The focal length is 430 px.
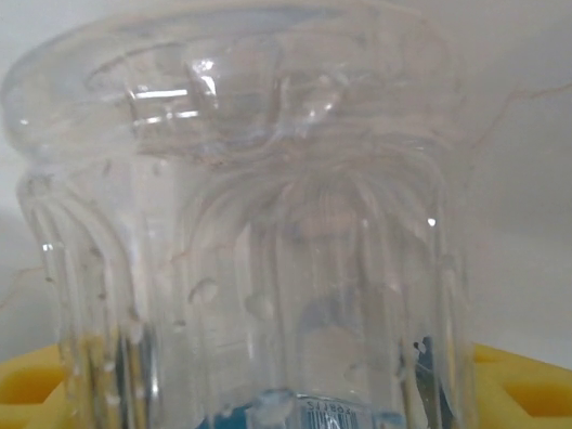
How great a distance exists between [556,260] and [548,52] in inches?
2.89

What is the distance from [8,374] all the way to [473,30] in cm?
16.2

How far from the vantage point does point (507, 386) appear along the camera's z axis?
7.1 centimetres

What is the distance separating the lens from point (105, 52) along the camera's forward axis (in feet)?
0.463

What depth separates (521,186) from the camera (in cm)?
14.8

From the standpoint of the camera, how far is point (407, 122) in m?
0.146

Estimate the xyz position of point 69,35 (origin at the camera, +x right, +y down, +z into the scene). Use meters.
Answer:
(-0.072, -0.060, 0.139)

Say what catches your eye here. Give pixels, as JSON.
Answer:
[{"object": "clear bottle", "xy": [252, 263]}]

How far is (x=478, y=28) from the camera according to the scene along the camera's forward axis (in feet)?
0.477

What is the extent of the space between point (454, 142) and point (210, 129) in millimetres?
84

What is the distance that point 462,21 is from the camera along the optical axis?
0.476 ft

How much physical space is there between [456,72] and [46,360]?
145 millimetres

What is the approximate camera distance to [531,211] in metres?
0.149

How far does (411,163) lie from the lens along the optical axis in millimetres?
148

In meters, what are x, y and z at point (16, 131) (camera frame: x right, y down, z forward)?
(-0.089, -0.028, 0.139)
